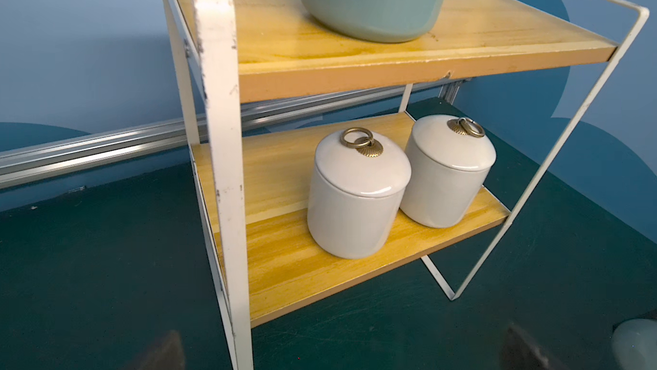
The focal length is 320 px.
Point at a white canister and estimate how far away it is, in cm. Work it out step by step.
Location: (360, 177)
Edges: (329, 252), (374, 133)
Size in pixels = sqrt((374 - 329)^2 + (252 - 133)^2) = 127 px
Actual size ≈ 9.6 cm
Depth = focal length * actual size / size in pixels = 320 * 9.6 / 127 = 24.2 cm
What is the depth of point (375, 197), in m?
0.219
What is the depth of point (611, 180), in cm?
66.5
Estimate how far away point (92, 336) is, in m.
0.324
